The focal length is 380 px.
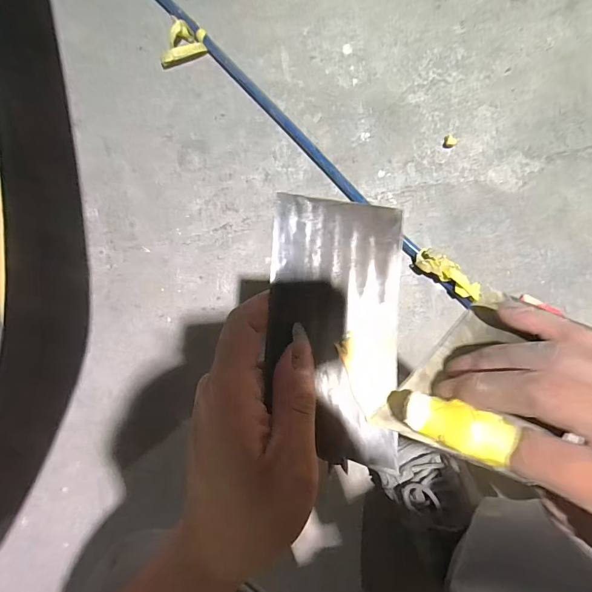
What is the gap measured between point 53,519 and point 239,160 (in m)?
0.543

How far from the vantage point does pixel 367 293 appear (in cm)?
21.5

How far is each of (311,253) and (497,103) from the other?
425 millimetres

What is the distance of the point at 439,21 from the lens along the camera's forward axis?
48.7 cm

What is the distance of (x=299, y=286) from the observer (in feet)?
0.678

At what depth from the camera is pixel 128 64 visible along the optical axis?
1.697 ft

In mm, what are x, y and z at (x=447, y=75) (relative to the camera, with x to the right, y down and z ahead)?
(193, -281, 484)

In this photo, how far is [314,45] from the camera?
499 mm

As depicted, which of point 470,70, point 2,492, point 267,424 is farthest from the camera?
point 470,70

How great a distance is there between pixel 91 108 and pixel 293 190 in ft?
0.993

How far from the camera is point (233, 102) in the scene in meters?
0.504

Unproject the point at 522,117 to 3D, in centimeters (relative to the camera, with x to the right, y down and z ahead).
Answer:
(28.3, -22.4, 47.4)

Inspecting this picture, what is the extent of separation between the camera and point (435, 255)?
1.479 ft

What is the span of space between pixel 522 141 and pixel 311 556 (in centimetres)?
58.4

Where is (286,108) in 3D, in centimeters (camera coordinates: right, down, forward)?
(-1.3, -24.7, 49.8)

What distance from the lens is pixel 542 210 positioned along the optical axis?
1.539 ft

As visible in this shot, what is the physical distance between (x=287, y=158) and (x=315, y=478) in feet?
1.368

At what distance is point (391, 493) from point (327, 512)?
0.103m

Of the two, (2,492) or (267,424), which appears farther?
(2,492)

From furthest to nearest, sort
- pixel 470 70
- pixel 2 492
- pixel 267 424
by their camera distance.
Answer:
pixel 470 70 → pixel 2 492 → pixel 267 424

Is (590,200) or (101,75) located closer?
(590,200)

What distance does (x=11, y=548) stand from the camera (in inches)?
19.97
